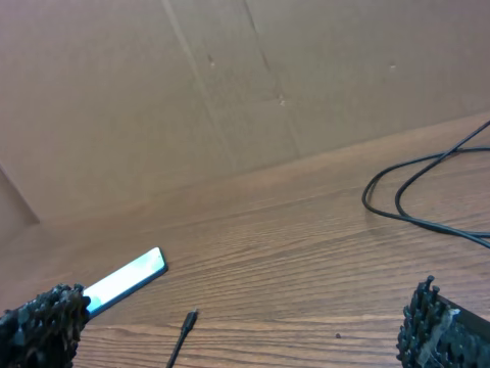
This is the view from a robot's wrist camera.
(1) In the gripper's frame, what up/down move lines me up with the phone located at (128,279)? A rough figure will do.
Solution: 26 cm down.
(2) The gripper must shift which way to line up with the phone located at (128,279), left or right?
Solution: Left.
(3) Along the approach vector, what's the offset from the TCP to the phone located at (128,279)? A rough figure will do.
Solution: 31 cm.
